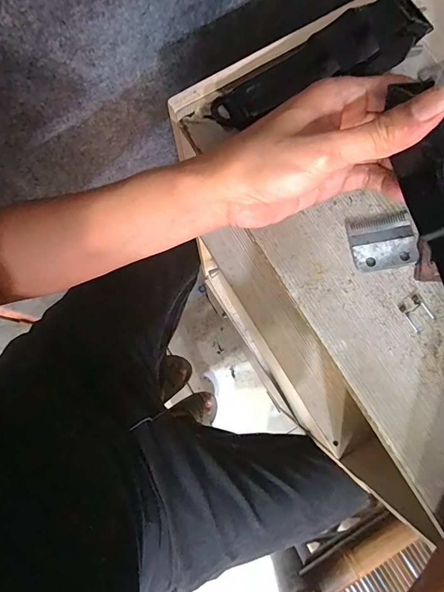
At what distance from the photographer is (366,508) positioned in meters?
0.768

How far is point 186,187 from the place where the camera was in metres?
0.240

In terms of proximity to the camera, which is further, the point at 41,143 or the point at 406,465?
the point at 41,143

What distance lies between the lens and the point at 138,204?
0.263 m

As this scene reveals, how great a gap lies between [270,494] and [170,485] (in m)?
0.153

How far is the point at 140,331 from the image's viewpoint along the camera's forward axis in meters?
0.613

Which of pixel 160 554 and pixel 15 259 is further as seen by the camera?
pixel 160 554

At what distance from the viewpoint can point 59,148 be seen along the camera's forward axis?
460 mm

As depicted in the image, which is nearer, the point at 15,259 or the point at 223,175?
the point at 223,175

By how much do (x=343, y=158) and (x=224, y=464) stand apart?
19.94 inches

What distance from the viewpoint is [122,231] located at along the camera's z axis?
28.2 centimetres

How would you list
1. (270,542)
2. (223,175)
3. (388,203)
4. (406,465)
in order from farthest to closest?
(270,542), (388,203), (406,465), (223,175)

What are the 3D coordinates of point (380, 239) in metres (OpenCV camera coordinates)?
(0.116, -0.042, 0.276)

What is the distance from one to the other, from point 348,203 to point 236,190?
0.103 metres

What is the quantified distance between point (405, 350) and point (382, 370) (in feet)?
0.071

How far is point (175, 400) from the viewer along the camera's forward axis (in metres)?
1.045

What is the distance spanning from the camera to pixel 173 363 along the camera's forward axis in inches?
40.38

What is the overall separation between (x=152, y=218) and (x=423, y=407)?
0.754 feet

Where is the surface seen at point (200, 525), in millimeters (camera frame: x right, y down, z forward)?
(-31, 322, 531)

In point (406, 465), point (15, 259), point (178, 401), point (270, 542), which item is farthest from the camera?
point (178, 401)

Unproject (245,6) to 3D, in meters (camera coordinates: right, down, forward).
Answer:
(0.027, -0.335, 0.426)

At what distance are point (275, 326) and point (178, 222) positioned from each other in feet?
1.024

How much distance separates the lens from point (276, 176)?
0.709 ft
